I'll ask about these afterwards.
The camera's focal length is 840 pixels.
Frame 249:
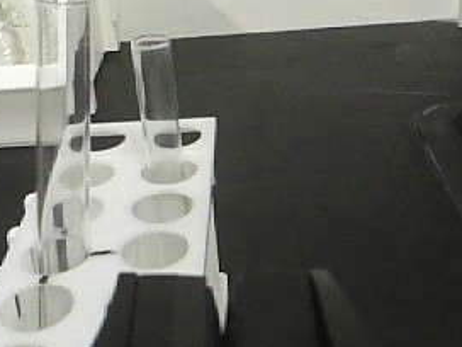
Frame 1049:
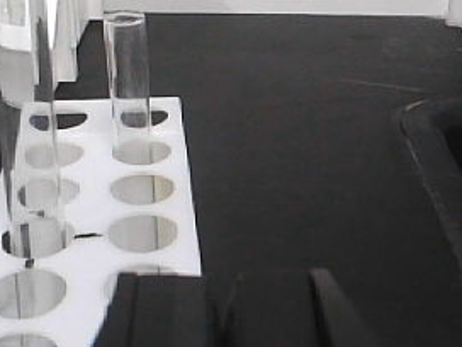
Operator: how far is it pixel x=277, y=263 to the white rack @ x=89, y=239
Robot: Somewhere around 172 mm.
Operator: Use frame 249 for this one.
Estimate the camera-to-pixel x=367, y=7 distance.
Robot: I'd say 755 mm.
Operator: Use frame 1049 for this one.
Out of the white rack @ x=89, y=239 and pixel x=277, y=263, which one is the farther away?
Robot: My answer is pixel x=277, y=263.
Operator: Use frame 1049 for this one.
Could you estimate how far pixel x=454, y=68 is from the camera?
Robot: Roughly 648 mm from the viewpoint.
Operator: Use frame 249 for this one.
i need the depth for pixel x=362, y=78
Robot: Somewhere near 652 mm.
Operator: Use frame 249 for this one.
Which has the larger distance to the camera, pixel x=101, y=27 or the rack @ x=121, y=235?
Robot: Pixel x=101, y=27 is more distant.
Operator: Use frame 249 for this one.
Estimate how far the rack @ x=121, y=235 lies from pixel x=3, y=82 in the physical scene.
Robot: approx 281 mm
